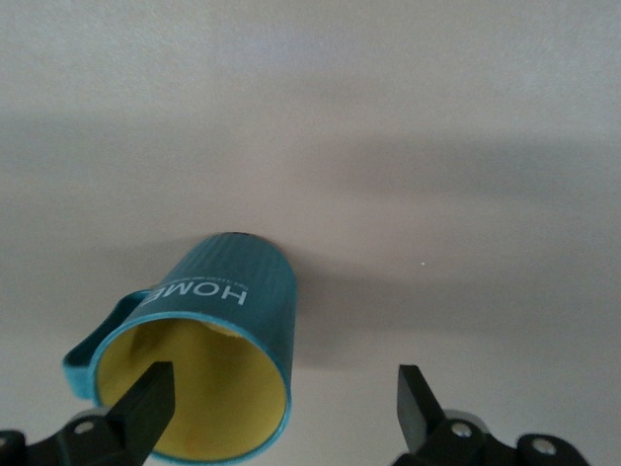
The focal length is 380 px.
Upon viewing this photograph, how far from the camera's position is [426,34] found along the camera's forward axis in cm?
19.1

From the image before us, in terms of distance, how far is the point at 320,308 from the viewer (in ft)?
0.821

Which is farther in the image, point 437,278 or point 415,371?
point 437,278

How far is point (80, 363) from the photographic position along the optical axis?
0.580 feet

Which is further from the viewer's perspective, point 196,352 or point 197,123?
point 196,352

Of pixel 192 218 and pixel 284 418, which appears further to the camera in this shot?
pixel 192 218

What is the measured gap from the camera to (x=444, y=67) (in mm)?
196

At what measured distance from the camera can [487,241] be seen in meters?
0.228

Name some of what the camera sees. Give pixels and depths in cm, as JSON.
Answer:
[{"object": "cup", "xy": [229, 302], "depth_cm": 16.2}]

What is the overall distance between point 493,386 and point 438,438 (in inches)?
7.82

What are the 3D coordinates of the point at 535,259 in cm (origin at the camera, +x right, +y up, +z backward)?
(13.8, -1.6, -23.1)

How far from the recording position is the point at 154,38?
7.78 inches

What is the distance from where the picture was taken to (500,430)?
0.919 feet

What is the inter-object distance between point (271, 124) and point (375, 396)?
0.657ft

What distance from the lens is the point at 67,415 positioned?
11.65 inches

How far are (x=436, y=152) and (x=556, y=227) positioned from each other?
0.285ft

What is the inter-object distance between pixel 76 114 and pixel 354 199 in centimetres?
16.4

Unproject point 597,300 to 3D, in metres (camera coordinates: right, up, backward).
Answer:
(0.183, -0.043, -0.239)
